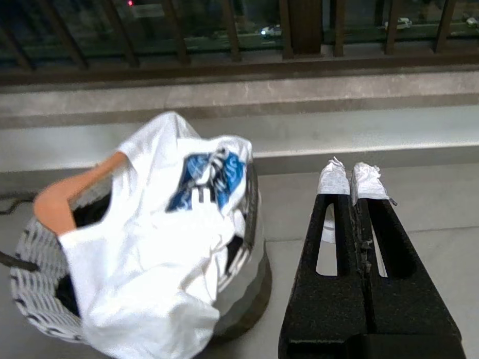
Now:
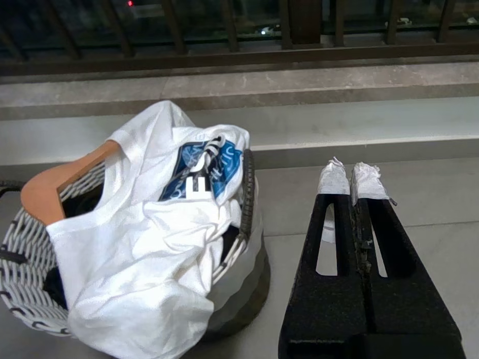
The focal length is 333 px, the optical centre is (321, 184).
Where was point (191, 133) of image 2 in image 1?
[196, 145]
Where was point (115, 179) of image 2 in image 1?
[122, 189]
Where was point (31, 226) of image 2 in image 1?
[43, 235]
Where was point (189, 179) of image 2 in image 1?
[194, 191]
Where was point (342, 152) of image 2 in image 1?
[342, 158]
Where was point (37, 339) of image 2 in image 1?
[46, 343]
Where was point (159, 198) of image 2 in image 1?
[166, 209]
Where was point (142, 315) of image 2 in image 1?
[152, 323]
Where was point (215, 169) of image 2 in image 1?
[219, 181]
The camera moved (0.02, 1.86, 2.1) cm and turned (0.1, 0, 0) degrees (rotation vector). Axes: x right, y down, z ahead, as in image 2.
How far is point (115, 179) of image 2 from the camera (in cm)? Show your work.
Same point in image 1: (122, 189)
Lens distortion: small
Without the rotation = (122, 189) rotated by (-0.1, 0, 0) degrees = (122, 190)
Parallax in y = 190 − 179 = 11 px
Pixels from centre = 190 − 184 = 6 px
Depth = (focal length × move down − pixels from centre × move ahead) ÷ parallax = (333 × 1.86 − 6 × 2.1) ÷ 11 = (619.38 − 12.6) ÷ 11 = 606.78 ÷ 11 = 55.2 cm
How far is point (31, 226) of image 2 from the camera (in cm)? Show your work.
Same point in image 1: (43, 235)
Lens distortion: too large to triangulate
Estimated depth ≈ 52.8 cm
